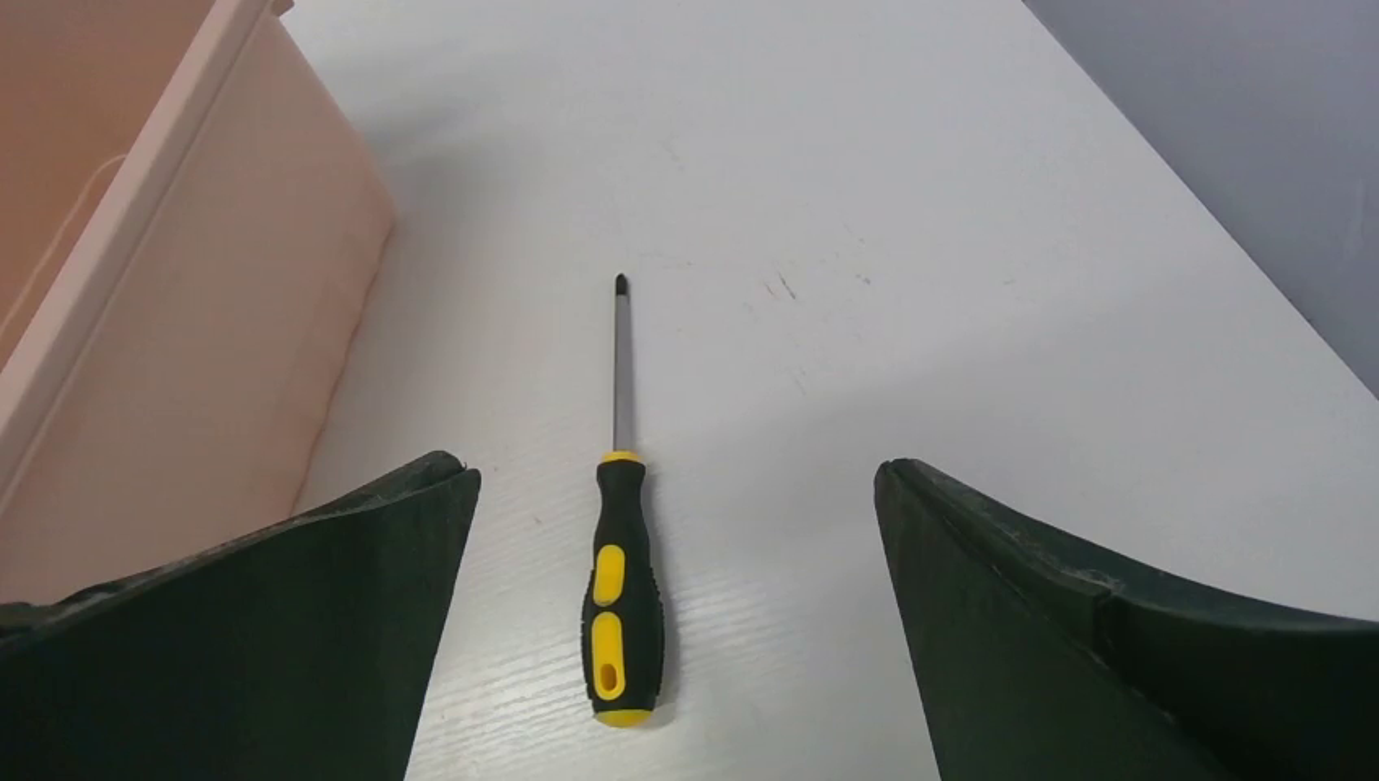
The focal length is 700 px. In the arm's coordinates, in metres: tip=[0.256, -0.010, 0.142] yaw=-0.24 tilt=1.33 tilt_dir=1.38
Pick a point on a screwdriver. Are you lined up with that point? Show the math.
Screwdriver: at (622, 594)
Where the gripper would land, going straight down: (745, 588)
Error right in the image ~ -0.043 m
Error up in the image ~ -0.005 m
Image right, in the arm's axes = (cos(yaw), sin(yaw)) = (cos(-0.24), sin(-0.24)) = (0.971, -0.238)
Image up, in the arm's axes = (-sin(yaw), cos(yaw)) = (0.238, 0.971)
Move = error right * image right + error up * image up = -0.043 * (0.971, -0.238) + (-0.005) * (0.238, 0.971) = (-0.043, 0.005) m
Goal = tip + move = (0.256, -0.010) + (-0.043, 0.005) = (0.213, -0.005) m
Length of the move = sqrt((-0.043)**2 + 0.005**2) = 0.043 m
Lined up (within 0.02 m)? 0.043 >= 0.02, so no
